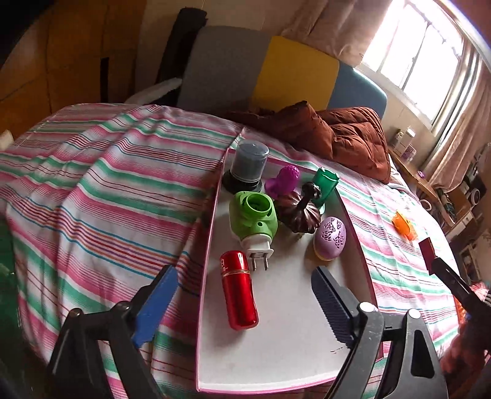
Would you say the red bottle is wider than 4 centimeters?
Nope.
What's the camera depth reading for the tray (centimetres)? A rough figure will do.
Around 13 centimeters.
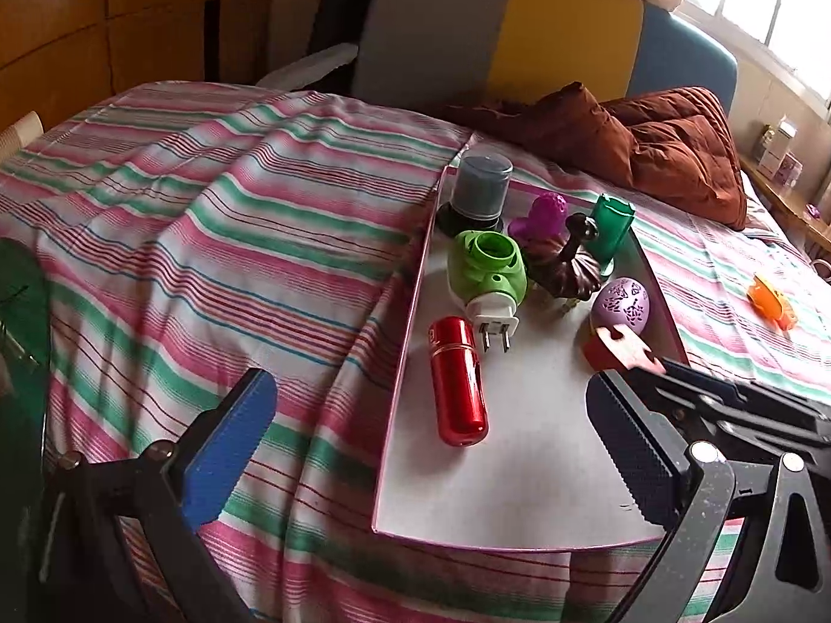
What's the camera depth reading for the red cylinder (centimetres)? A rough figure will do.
Around 17 centimeters.
